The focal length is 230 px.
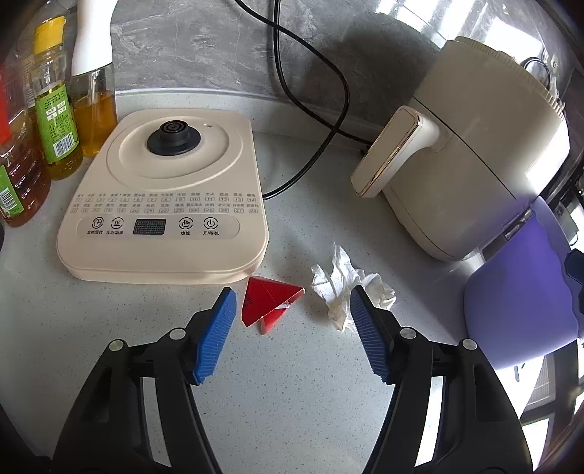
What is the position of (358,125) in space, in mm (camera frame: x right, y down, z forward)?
(106, -173, 317)

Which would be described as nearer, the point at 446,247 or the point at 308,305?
the point at 308,305

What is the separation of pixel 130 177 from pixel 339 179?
0.24m

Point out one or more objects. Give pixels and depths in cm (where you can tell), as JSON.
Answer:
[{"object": "red folded scrap", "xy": [267, 302], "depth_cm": 12.8}, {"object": "crumpled tissue", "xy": [347, 287]}, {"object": "countertop", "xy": [292, 400], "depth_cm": 11.9}]

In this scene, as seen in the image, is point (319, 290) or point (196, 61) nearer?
point (319, 290)

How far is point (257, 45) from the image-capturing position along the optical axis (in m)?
0.20

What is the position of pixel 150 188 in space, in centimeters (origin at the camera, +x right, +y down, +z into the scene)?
(-11.2, -3.6, 15.0)

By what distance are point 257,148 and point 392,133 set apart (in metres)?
0.16

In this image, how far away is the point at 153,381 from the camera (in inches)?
3.87

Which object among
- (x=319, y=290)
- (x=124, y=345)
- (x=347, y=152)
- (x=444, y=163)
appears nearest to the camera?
(x=124, y=345)

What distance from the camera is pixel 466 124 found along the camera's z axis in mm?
151

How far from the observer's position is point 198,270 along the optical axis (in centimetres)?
12.7

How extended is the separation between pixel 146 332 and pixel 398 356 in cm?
14.5

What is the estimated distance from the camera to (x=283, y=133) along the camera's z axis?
0.985 ft

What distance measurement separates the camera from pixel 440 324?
19.1cm

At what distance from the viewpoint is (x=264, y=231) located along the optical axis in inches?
6.22

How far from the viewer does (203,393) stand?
0.11m

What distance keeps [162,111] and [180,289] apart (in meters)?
0.22
